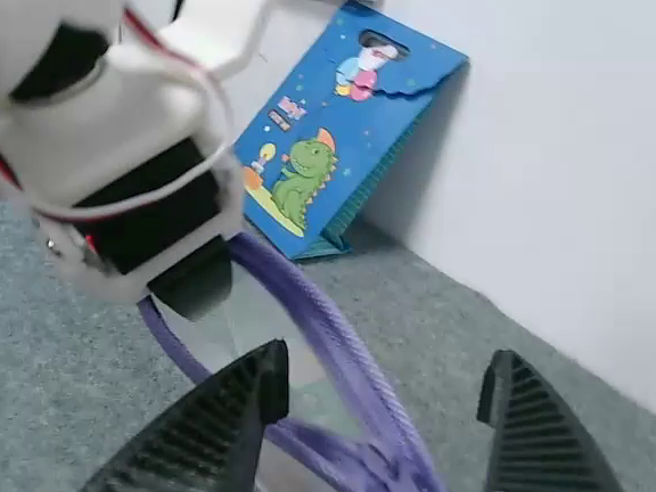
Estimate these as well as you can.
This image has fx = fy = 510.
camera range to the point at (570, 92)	0.426 m.
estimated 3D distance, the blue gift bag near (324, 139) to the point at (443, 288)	0.200 m.
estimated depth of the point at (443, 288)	0.529 m.
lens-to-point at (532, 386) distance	0.105 m.
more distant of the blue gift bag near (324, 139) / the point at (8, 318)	The blue gift bag near (324, 139).
